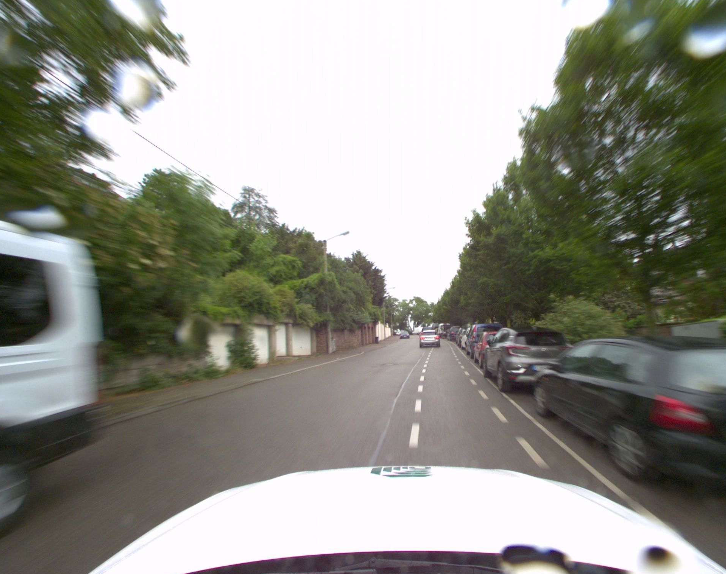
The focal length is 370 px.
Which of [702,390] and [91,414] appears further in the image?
[91,414]

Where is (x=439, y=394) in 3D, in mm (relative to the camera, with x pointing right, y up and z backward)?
(1784, -2457, -8222)

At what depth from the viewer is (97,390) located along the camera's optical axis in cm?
390

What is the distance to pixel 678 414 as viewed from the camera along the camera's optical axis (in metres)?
2.90

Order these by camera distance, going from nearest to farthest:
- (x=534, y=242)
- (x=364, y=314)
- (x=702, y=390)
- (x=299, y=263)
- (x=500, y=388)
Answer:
1. (x=702, y=390)
2. (x=500, y=388)
3. (x=534, y=242)
4. (x=299, y=263)
5. (x=364, y=314)

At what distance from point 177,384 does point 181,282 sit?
120 inches

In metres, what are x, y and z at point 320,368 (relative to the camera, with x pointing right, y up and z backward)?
(-1.76, -3.49, -15.92)

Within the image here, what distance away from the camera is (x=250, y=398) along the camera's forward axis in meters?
8.68

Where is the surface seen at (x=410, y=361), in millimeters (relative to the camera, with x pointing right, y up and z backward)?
(2311, -3501, -17098)

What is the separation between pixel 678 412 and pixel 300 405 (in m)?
6.34

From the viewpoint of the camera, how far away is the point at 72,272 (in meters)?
3.79

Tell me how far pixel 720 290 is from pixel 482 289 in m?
11.7

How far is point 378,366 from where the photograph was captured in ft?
50.7

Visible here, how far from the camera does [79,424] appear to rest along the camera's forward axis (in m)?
3.57

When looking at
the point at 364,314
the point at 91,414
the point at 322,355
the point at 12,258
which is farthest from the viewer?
the point at 364,314

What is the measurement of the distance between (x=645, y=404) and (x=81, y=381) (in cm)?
533

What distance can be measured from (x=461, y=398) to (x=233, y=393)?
228 inches

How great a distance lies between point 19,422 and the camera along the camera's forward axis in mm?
3084

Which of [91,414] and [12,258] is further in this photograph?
[91,414]

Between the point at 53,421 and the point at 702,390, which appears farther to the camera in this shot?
the point at 53,421

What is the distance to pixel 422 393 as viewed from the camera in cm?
835

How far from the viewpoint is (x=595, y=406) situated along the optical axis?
4112 millimetres

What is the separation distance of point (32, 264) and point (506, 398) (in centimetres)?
762
